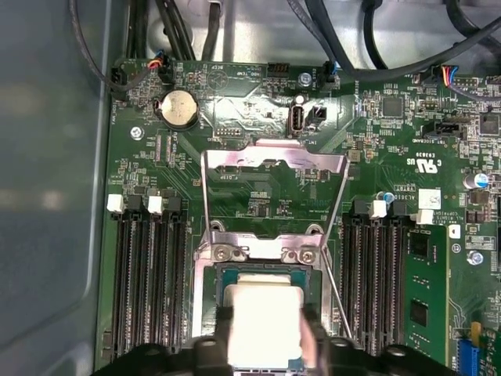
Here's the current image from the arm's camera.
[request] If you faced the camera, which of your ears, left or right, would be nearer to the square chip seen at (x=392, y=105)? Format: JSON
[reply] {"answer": "left"}
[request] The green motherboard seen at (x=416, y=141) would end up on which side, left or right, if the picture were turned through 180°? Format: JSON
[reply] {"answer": "left"}
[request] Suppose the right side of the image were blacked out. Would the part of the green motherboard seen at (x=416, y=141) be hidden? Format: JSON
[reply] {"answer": "yes"}
